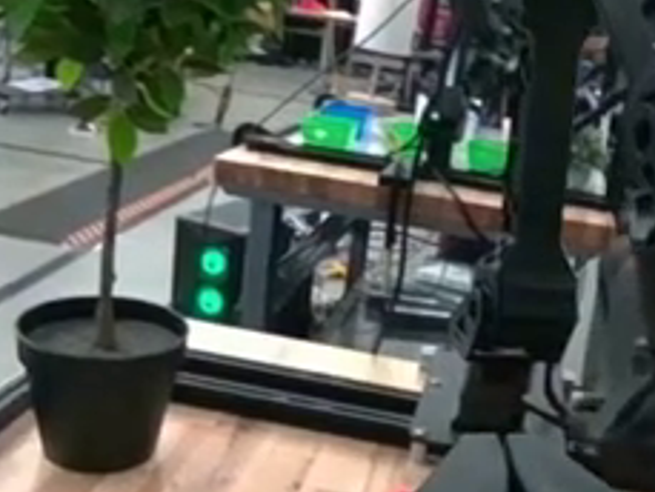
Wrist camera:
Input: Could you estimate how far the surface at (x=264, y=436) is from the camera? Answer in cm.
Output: It's 76.3 cm away.
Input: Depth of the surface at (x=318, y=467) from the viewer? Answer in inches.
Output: Depth: 28.5 in.
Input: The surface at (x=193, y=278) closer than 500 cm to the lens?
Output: Yes
